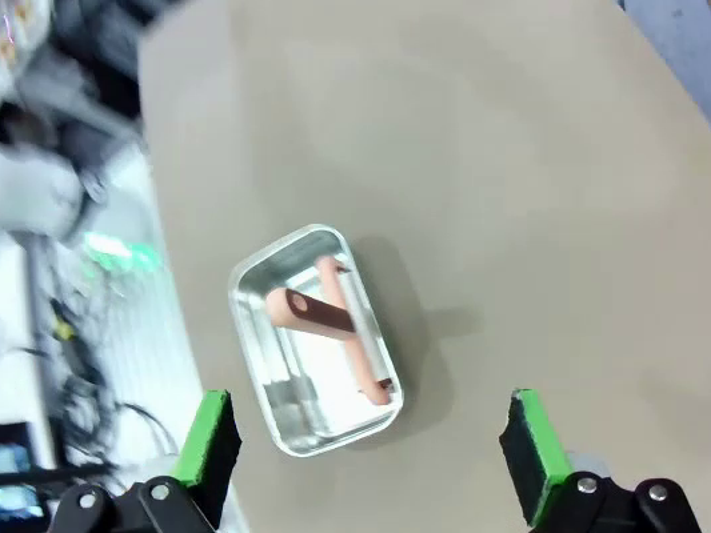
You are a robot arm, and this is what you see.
closer to camera: the spot at pixel [492, 451] or the spot at pixel [310, 403]?

spot at pixel [492, 451]

At what distance from the camera does the spot at pixel [184, 468] appear, in centimetres? Digits only.

10.1

From where this photo was taken, how far away is the spot at pixel [83, 424], in centimetres? Digits only.

81.2

Depth to the spot at pixel [154, 236], please. (in centimetres) Digits only.

80.3

Which is more close to camera, the spot at pixel [498, 87] or the spot at pixel [699, 79]?

spot at pixel [498, 87]

What is the distance between the spot at pixel [498, 87] and the spot at pixel [154, 236], measured point to point, in centimetres? Digits only.

62.5

Give an estimate of the distance between the spot at pixel [492, 451] and the spot at pixel [83, 424]. (in centimetres) Digits only.

79.9

